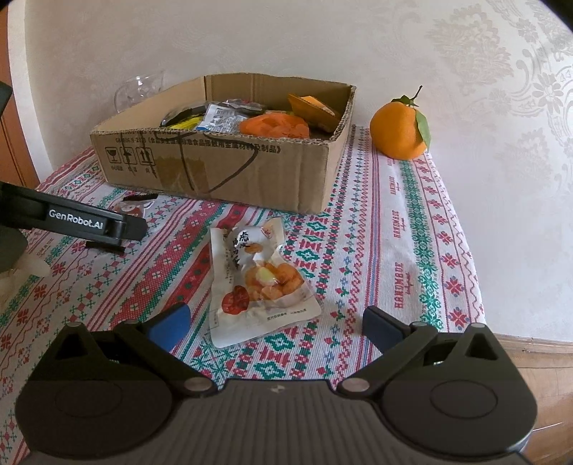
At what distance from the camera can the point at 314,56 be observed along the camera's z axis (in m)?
0.335

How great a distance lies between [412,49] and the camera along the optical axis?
11.00 inches

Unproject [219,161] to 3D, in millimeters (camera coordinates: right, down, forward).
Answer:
(-44, -65, 197)

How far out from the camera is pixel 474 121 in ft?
1.021

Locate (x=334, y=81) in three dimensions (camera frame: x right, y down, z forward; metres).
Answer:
(0.087, -0.246, 0.340)

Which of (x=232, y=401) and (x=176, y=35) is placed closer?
(x=232, y=401)

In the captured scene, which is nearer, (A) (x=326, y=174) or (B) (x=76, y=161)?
(A) (x=326, y=174)

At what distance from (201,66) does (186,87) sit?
0.088m

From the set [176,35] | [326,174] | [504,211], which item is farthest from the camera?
[504,211]

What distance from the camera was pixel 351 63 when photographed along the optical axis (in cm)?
32.6

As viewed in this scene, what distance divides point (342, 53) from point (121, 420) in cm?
45.1

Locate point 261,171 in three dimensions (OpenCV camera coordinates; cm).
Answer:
(-1.1, -5.5, 19.4)

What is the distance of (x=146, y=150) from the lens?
209 mm

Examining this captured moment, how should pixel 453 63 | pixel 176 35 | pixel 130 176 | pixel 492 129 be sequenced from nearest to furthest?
pixel 130 176
pixel 453 63
pixel 492 129
pixel 176 35

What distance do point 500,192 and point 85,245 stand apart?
628 mm

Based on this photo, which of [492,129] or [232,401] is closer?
[232,401]

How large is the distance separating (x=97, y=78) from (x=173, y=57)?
0.799 feet

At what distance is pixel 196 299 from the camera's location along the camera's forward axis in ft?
0.531

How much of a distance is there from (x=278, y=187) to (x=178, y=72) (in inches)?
15.54

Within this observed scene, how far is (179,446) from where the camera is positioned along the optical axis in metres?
0.035

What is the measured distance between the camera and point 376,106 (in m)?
0.361

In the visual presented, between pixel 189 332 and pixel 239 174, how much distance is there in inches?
4.83

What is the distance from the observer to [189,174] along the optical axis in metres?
0.216
